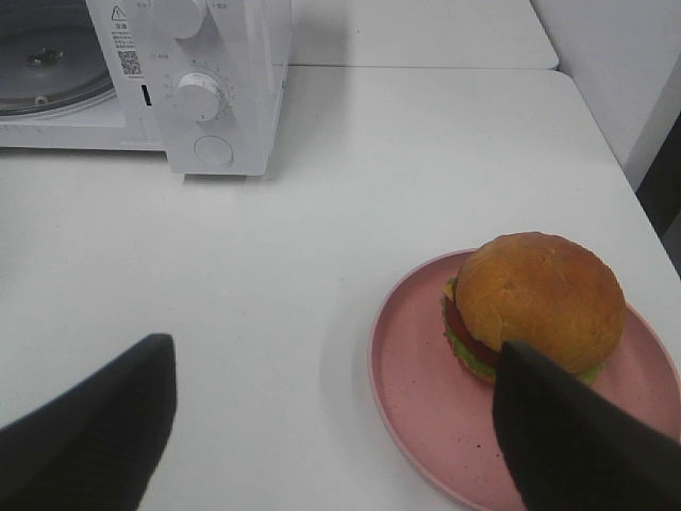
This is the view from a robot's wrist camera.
Query: depth of the spot at (x=421, y=451)
(Unit: centimetres) Just the number.
Result: 33.3
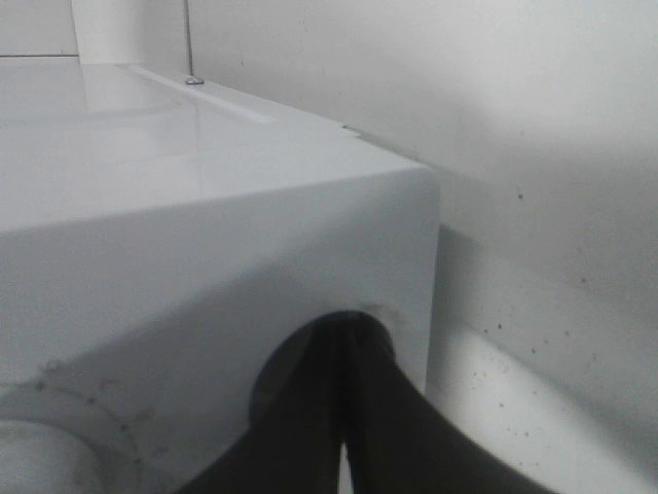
Query: depth of the spot at (x=315, y=463)
(Unit: centimetres) Just the number.
Result: 6.4
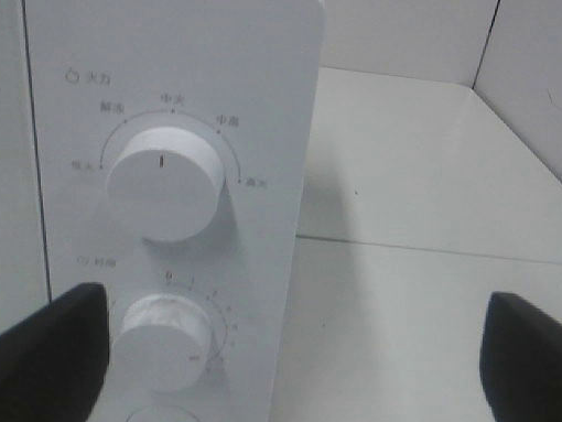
Query: depth of the spot at (x=226, y=323)
(Unit: centimetres) Just the number.
Result: 23.2
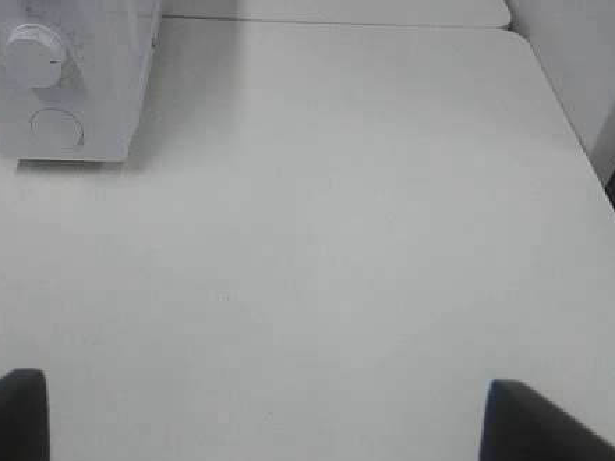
Query: depth of the spot at (x=444, y=458)
(Unit: centimetres) Just the number.
Result: 37.8
